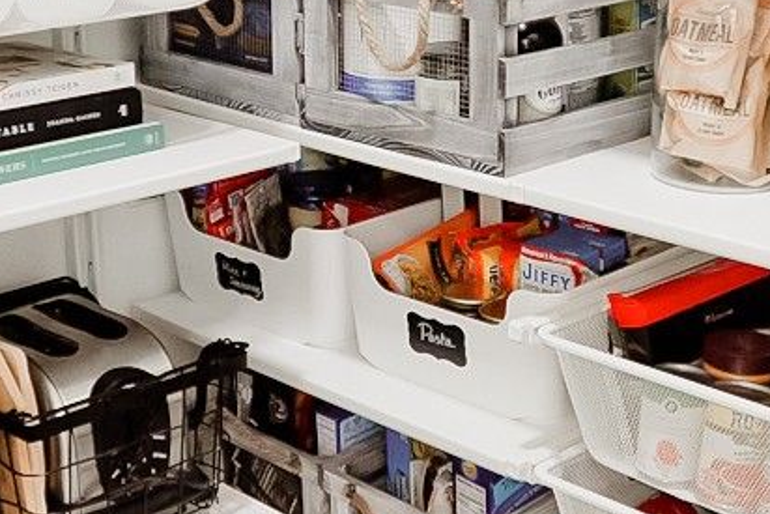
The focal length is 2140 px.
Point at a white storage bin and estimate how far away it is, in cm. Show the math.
Location: (288, 277)
Edge pixels: (180, 279), (442, 217)
Apparent span = √((442 - 180)² + (279 - 217)²) = 269 px
Actual span ≈ 26.2 cm
Distance = focal length × actual span / apparent span = 2140 × 26.2 / 269 = 208.4 cm
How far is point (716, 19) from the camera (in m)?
1.672
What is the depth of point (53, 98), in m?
1.765
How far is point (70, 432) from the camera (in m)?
1.852
